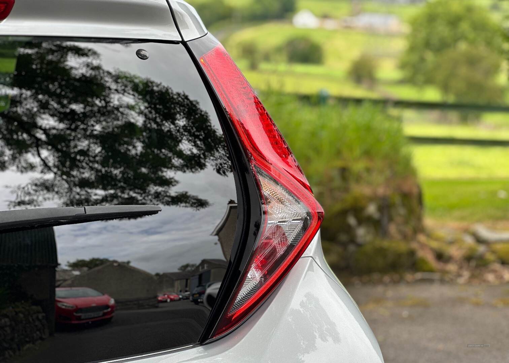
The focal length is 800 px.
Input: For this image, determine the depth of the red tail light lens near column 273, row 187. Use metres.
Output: 1.45 metres
